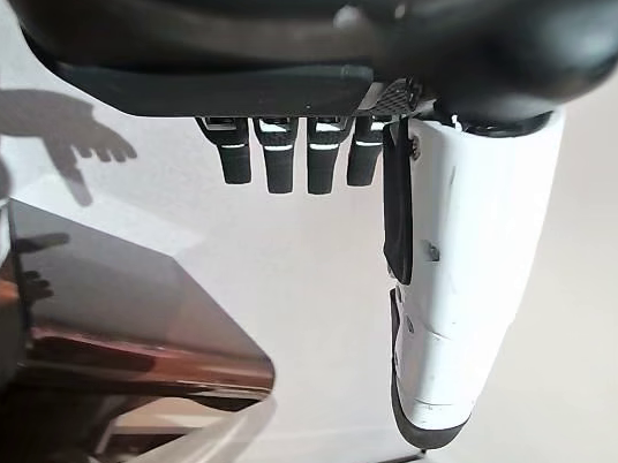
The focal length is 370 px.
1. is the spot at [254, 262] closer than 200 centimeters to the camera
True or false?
true
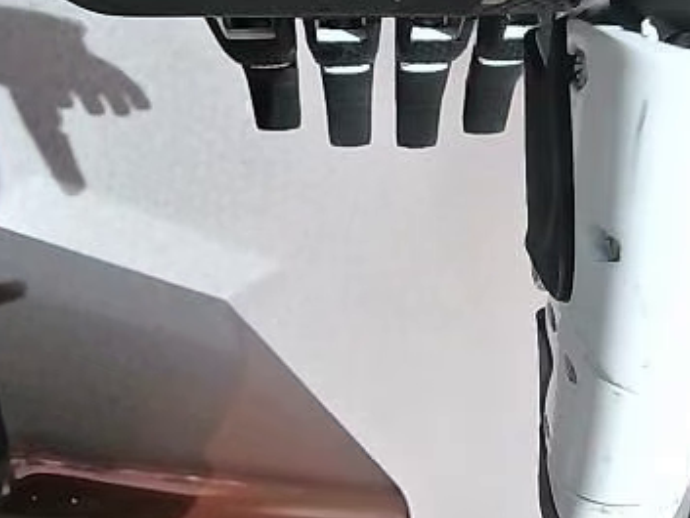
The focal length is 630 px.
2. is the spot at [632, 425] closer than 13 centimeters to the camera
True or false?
true
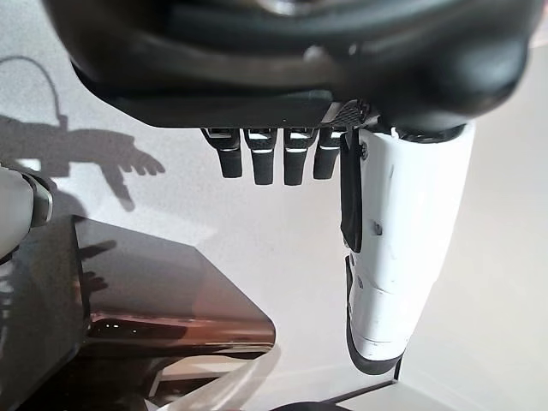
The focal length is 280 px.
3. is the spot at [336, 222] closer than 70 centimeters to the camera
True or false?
false
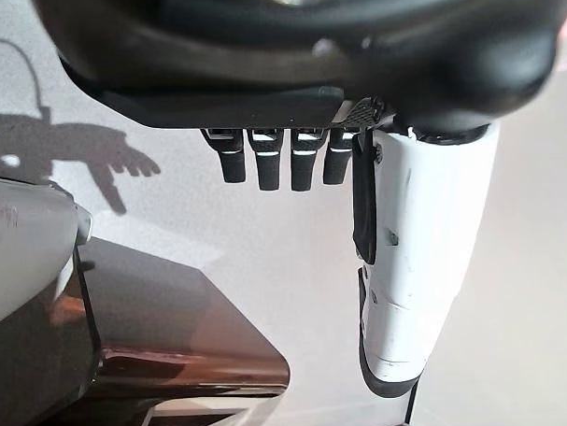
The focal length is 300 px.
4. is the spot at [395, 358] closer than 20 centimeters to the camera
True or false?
true
